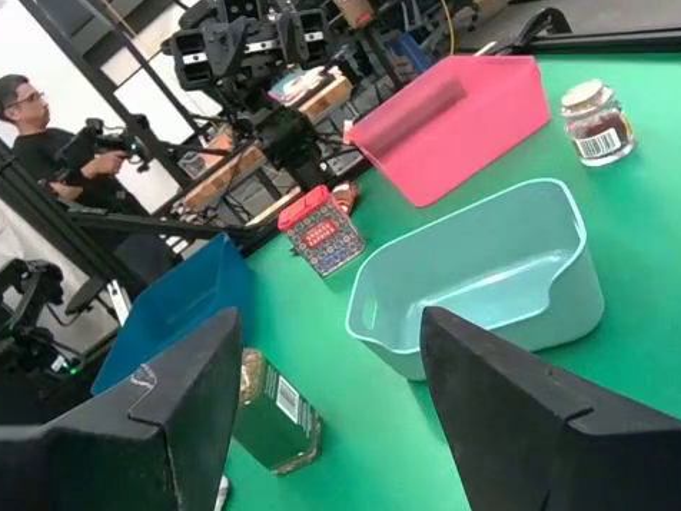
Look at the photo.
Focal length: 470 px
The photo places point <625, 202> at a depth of 0.345 metres.
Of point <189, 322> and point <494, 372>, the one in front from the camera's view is point <494, 372>.
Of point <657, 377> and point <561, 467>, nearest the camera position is point <561, 467>.
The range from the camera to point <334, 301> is 0.485 metres.
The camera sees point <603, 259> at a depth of 0.317 metres.
